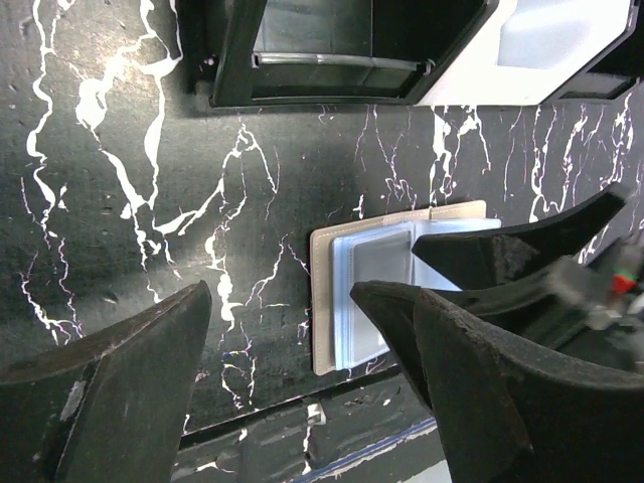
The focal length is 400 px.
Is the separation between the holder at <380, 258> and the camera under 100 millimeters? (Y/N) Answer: N
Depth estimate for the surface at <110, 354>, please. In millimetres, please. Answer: 81 millimeters
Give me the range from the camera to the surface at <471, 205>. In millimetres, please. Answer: 318 millimeters
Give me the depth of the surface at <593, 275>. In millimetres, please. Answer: 139 millimeters
